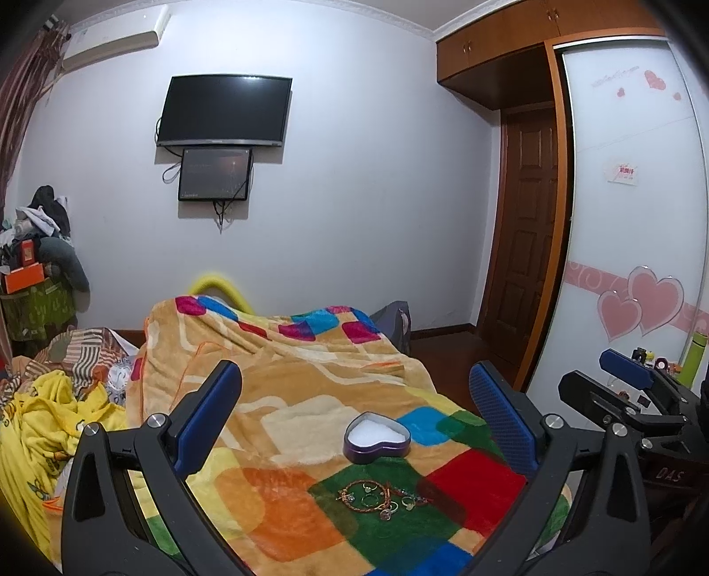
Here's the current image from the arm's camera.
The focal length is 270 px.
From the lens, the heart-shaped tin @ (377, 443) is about 0.34 m away.
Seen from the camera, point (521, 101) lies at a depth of 1.47 m.
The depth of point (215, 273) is 1.42 m.
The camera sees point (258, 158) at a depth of 1.34 m.
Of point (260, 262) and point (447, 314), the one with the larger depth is point (447, 314).
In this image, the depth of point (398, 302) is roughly 1.73 m.
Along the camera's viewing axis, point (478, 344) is 2.12 m out.
